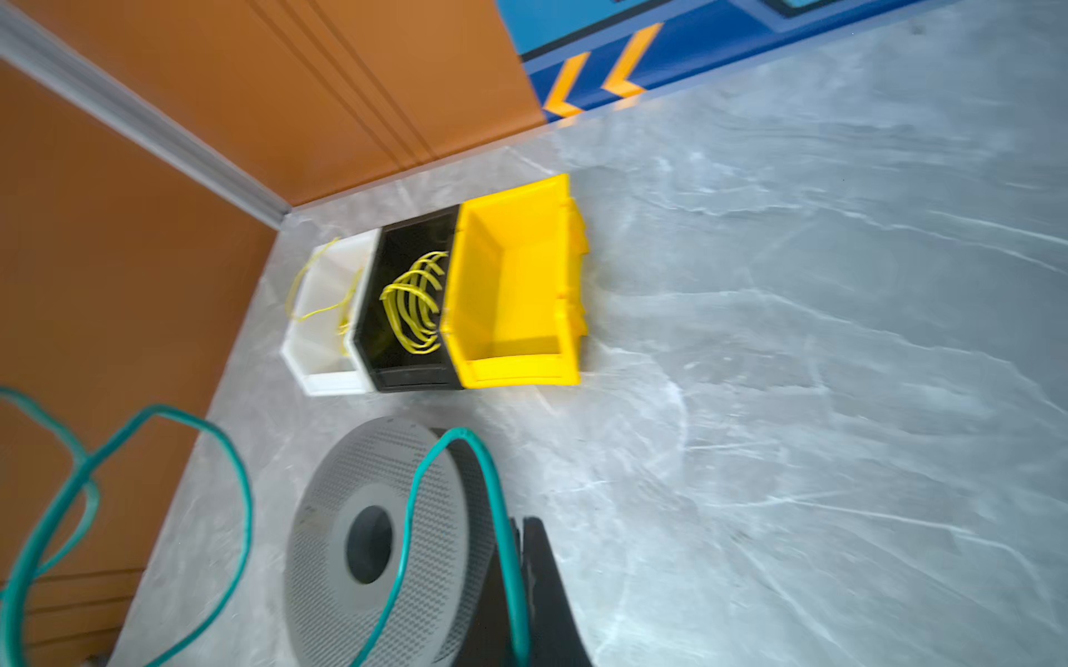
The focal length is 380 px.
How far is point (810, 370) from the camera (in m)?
0.281
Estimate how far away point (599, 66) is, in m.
0.466
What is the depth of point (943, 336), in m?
0.256
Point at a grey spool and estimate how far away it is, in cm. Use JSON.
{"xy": [361, 478], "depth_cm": 34.5}
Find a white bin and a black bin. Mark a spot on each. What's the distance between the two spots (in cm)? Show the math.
White bin: pixel (320, 376), depth ~ 46.0 cm
Black bin: pixel (402, 371), depth ~ 40.1 cm
Offset across the image ~ 11.9 cm
Depth offset = 46.0 - 40.1 = 5.9 cm
Straight-line distance = sqrt(offset across the image**2 + depth offset**2) = sqrt(11.9**2 + 5.9**2) = 13.3 cm
